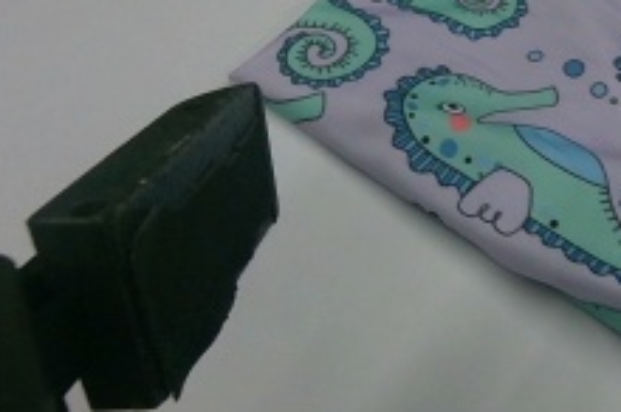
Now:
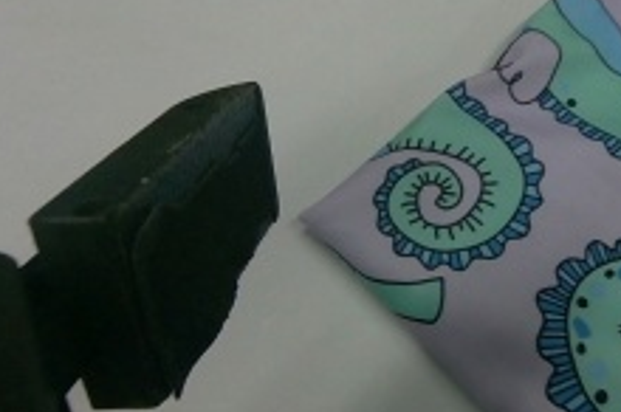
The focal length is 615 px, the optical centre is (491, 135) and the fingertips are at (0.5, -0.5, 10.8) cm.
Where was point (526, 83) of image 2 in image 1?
out of view
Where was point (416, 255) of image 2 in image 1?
[306, 83]
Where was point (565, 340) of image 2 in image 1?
[402, 112]
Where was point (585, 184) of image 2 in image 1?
[416, 39]
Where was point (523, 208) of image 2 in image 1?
[376, 54]
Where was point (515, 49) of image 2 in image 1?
out of view
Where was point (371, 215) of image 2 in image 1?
[275, 66]
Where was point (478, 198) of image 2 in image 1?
[346, 51]
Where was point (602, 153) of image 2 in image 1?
[428, 21]
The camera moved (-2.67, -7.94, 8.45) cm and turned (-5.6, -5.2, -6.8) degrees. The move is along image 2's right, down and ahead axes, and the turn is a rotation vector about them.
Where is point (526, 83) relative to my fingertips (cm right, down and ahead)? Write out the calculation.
Match in image 1: out of view, so can't triangulate
Depth by eye ≈ 17.9 cm
Right of the camera = (x − centre x) × depth ÷ focal length = (526 − 491) × 17.9 ÷ 615 = 1.0 cm
Down from the camera = (y − centre y) × depth ÷ focal length = (83 − 135) × 17.9 ÷ 615 = -1.5 cm
Offset = (right, down, depth) − fingertips = (1.0, -1.5, 17.9) − (0.5, -0.5, 10.8) = (0.5, -1.0, 7.1) cm
Would closing now pinch that exact spot? no
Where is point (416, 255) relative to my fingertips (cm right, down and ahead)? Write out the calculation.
Match in image 1: (306, 83)
Lens distortion: small
Corrected for the turn = (306, 83) rotated by (5.6, 5.2, 6.8) degrees = (374, 5)
Parallax in y = 5 − 255 = -250 px
Pixels from centre = 5 − 135 = -130 px
Depth = (focal length × move down − pixels from centre × move ahead) ÷ parallax = (615 × (-7.94) − (-130) × 8.45) ÷ (-250) = (-4883.1 − (-1098.5)) ÷ (-250) = -3784.6 ÷ (-250) = 15.1 cm
Right of the camera = (x − centre x) × depth ÷ focal length = (416 − 491) × 15.1 ÷ 615 = -1.8 cm
Down from the camera = (y − centre y) × depth ÷ focal length = (255 − 135) × 15.1 ÷ 615 = 2.9 cm
Offset = (right, down, depth) − fingertips = (-1.8, 2.9, 15.1) − (0.5, -0.5, 10.8) = (-2.3, 3.4, 4.3) cm
Would closing now pinch that exact spot? no
